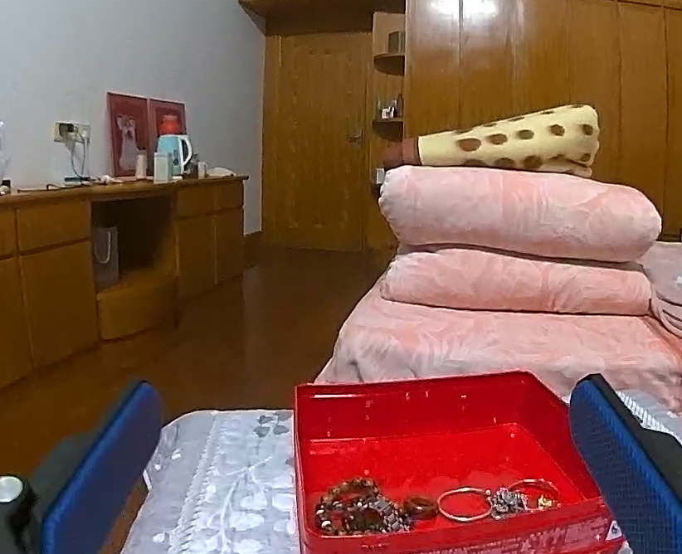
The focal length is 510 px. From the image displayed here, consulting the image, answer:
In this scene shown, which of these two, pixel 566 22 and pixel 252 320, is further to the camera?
pixel 566 22

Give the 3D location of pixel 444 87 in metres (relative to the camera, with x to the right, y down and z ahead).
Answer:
(0.702, -1.289, 3.266)

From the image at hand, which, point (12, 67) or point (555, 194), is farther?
point (12, 67)

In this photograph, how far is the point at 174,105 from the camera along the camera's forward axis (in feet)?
9.544

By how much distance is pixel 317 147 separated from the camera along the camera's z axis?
4026 millimetres

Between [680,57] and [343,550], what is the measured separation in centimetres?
385.6

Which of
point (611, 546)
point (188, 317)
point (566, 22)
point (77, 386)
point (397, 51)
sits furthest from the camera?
point (397, 51)

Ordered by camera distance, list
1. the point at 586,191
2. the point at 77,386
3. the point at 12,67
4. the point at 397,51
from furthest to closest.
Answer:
the point at 397,51 → the point at 12,67 → the point at 77,386 → the point at 586,191

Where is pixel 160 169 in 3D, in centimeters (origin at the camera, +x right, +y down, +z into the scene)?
(-86.5, -49.9, 229.2)

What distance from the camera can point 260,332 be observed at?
7.288ft

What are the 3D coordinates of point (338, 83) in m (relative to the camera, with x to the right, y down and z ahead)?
(-0.026, -1.540, 3.871)

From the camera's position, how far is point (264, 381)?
1757 mm

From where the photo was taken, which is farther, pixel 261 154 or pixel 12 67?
pixel 261 154

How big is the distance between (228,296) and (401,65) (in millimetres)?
2190

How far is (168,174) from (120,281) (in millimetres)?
588

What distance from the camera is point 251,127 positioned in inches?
156.67

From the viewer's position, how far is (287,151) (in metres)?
4.113

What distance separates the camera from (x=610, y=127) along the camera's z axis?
9.955ft

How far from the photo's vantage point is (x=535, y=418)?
19.38 inches

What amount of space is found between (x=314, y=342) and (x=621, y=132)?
2539mm

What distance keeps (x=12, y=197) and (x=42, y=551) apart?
1639 millimetres

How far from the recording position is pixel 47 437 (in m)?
1.233

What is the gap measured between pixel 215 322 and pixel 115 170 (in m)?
0.985
